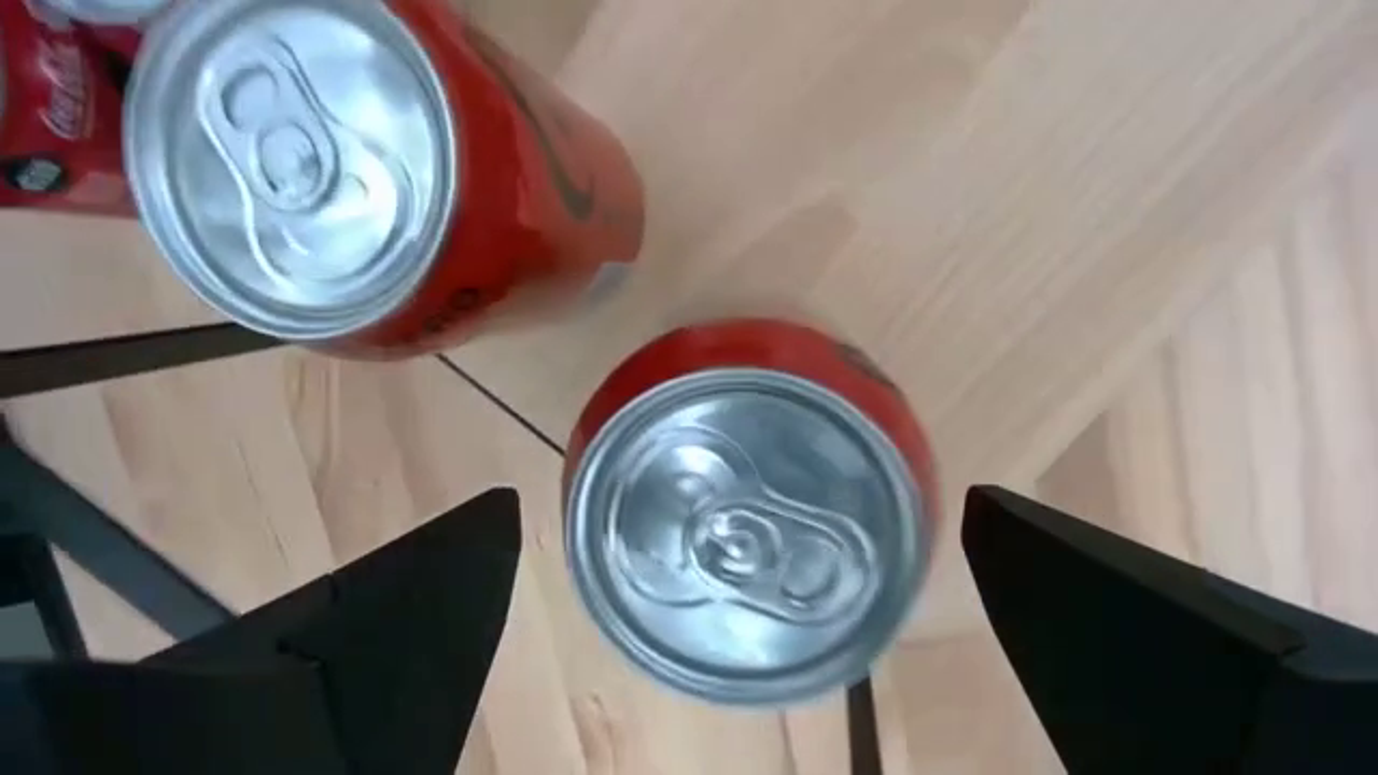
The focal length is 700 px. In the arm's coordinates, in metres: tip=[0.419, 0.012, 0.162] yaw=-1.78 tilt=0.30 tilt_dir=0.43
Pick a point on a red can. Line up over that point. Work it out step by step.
Red can: at (59, 108)
Spot straight below the gripper: (753, 510)
Offset right in the picture ≈ -0.178 m
Offset up in the picture ≈ 0.081 m
Picture right, in the arm's axes = (cos(yaw), sin(yaw)) = (cos(-1.78), sin(-1.78)) = (-0.208, -0.978)
Picture up, in the arm's axes = (-sin(yaw), cos(yaw)) = (0.978, -0.208)
Move = offset right · picture right + offset up · picture up = -0.178 · (-0.208, -0.978) + 0.081 · (0.978, -0.208) = (0.116, 0.157) m
Goal = tip + move = (0.419, 0.012) + (0.116, 0.157) = (0.535, 0.169) m
Length of the move = √(0.116² + 0.157²) = 0.195 m
Lined up before moving (within 0.02 m)? 0.195 ≥ 0.02, so no
